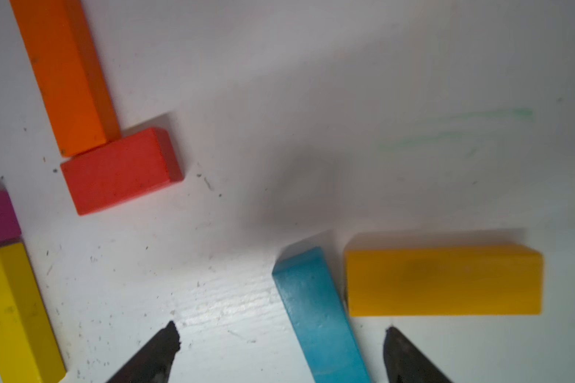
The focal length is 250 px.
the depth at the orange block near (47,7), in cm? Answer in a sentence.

The z-distance from the camera to the orange block near (47,7) is 13.0 centimeters.

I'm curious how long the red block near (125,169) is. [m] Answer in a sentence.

The physical length of the red block near (125,169) comes to roughly 0.062 meters.

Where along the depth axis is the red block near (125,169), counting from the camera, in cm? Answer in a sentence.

The camera sees the red block near (125,169) at a depth of 13.4 centimeters.

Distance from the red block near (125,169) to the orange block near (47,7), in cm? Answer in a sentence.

The real-world distance between the orange block near (47,7) and the red block near (125,169) is approximately 8.9 centimeters.

